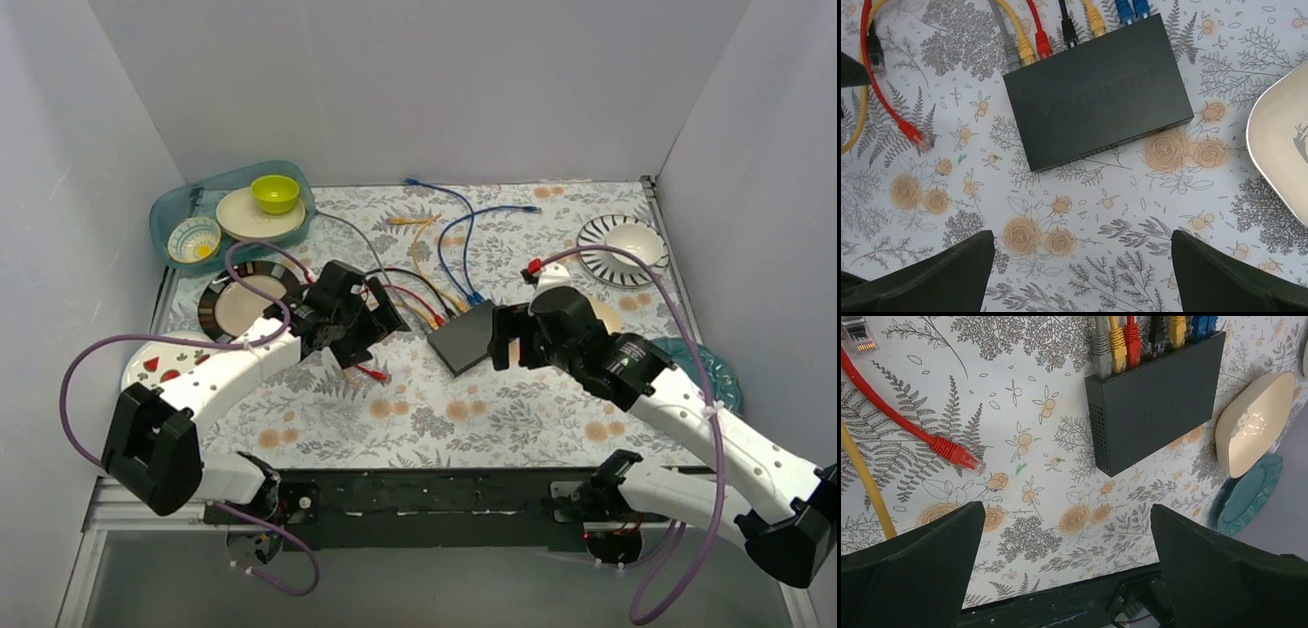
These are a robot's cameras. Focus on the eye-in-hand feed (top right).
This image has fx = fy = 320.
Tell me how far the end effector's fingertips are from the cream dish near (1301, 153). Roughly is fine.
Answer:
About 25 centimeters.
